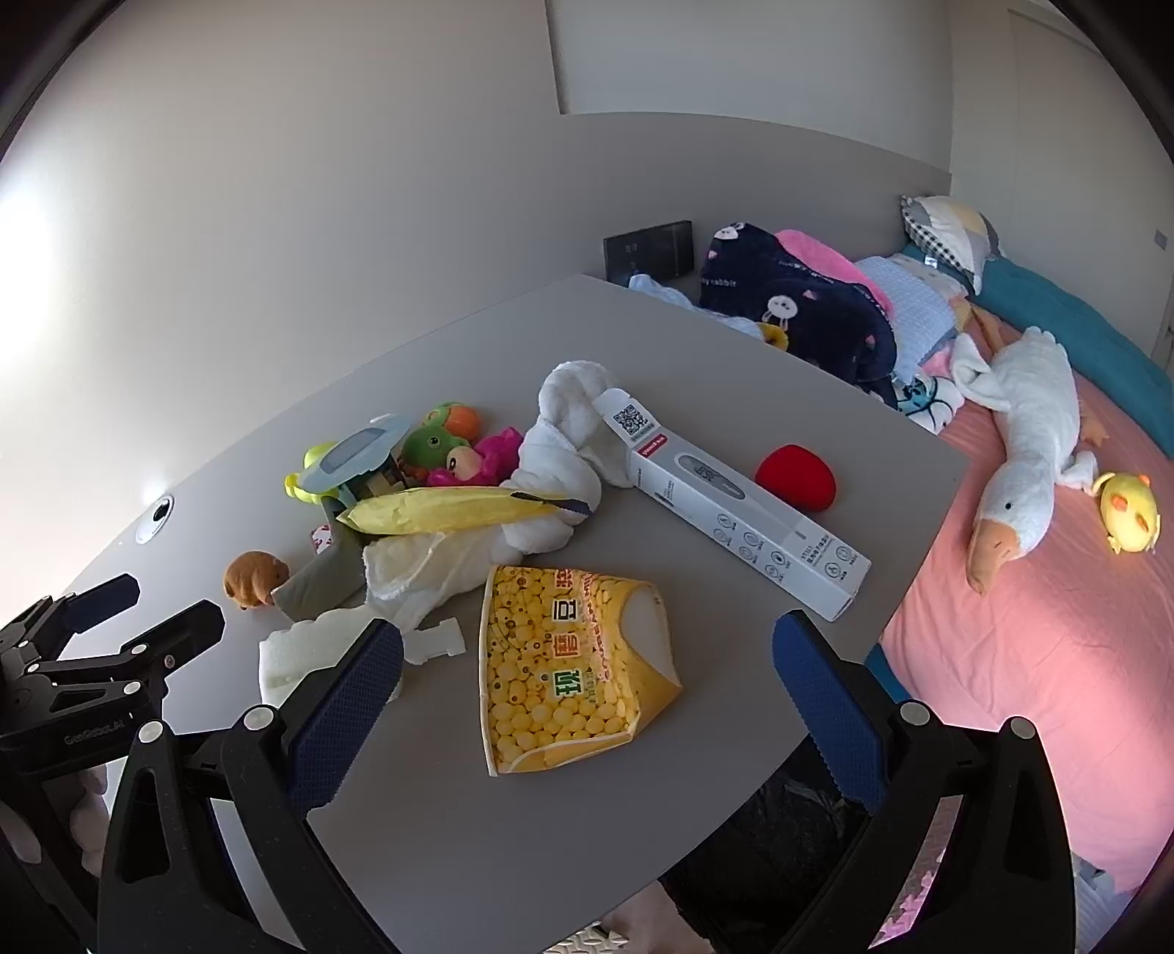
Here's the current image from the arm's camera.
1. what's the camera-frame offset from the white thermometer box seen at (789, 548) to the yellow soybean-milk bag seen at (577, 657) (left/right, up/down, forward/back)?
3.9 inches to the left, 1.8 inches down, 0.4 inches back.
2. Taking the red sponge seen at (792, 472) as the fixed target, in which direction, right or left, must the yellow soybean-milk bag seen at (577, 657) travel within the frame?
Right.
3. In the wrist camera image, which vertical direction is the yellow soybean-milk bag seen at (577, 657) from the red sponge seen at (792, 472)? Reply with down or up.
Down.
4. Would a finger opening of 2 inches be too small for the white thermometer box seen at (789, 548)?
No.
